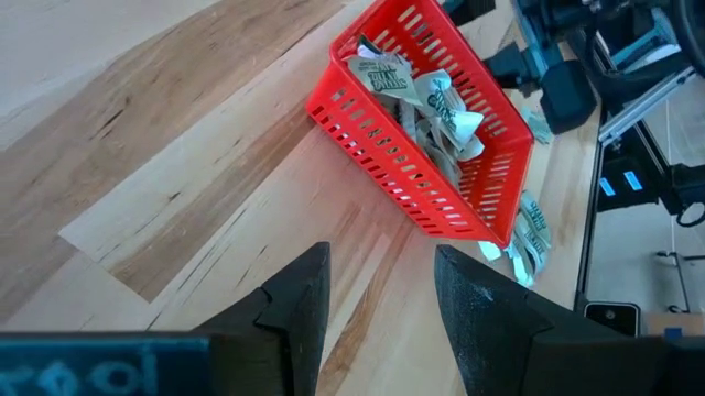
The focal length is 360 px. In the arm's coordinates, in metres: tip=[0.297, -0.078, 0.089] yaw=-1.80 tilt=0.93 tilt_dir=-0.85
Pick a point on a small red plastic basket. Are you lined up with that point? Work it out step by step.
Small red plastic basket: at (408, 25)
Spot straight below the gripper: (261, 291)
Offset right in the image ≈ 0.071 m
Offset up in the image ≈ 0.182 m
Image right, in the arm's axes = (cos(yaw), sin(yaw)) = (cos(-1.80), sin(-1.80)) = (-0.227, -0.974)
Image up, in the arm's axes = (-sin(yaw), cos(yaw)) = (0.974, -0.227)
Move = offset right * image right + offset up * image up = 0.071 * (-0.227, -0.974) + 0.182 * (0.974, -0.227) = (0.161, -0.110) m
Goal = tip + move = (0.297, -0.078) + (0.161, -0.110) = (0.458, -0.188) m
Length of the move = sqrt(0.161^2 + (-0.110)^2) = 0.195 m
Lined up (within 0.02 m)? 0.195 >= 0.02, so no
